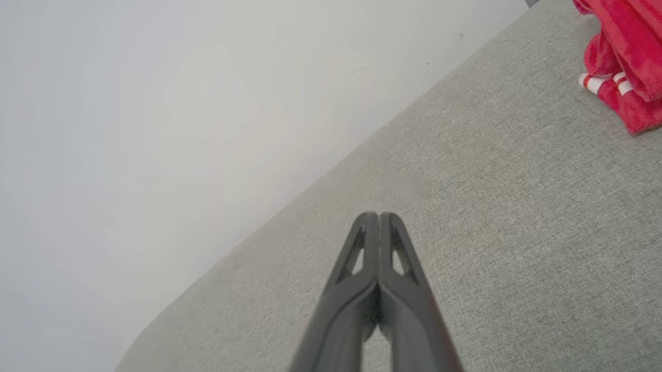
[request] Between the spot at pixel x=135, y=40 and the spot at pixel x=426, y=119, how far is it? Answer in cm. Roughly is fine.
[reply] 49
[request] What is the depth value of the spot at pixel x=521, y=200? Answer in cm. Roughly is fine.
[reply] 21
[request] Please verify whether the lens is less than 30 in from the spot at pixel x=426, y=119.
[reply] Yes
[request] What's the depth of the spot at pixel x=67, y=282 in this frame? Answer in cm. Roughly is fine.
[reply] 79
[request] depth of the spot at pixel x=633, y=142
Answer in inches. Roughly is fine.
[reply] 7
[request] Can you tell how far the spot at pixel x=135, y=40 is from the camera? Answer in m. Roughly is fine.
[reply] 0.61
